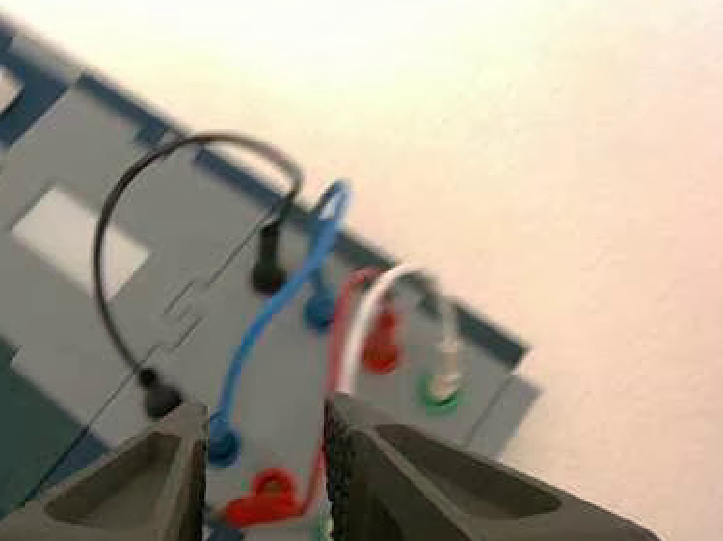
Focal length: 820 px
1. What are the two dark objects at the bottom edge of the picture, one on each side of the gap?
They are the fingers of a gripper.
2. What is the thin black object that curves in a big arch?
It is a black wire with a plug at each end.
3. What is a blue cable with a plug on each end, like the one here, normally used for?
Making electrical connections
4. Need depth of the red plug located at (265, 497) from the camera. (Unit: inches) A rough figure will do. Number only.
10
